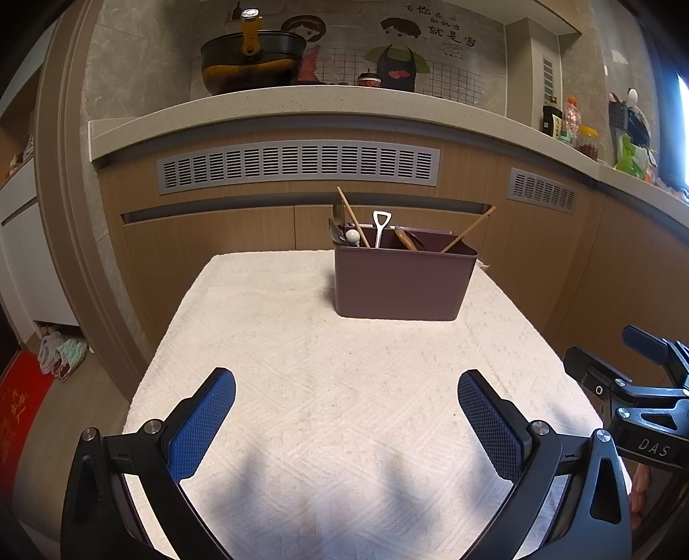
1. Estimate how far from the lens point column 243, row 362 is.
0.281 m or so.
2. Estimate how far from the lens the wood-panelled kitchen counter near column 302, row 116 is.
0.410 m or so.
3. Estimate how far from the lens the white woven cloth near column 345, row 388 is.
0.263 m or so.
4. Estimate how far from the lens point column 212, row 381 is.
0.091 m or so.
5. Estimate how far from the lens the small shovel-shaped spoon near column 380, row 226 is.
0.368 m or so.
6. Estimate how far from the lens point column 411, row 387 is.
0.265 m or so.
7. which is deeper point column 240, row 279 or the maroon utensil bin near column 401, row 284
Farther: point column 240, row 279
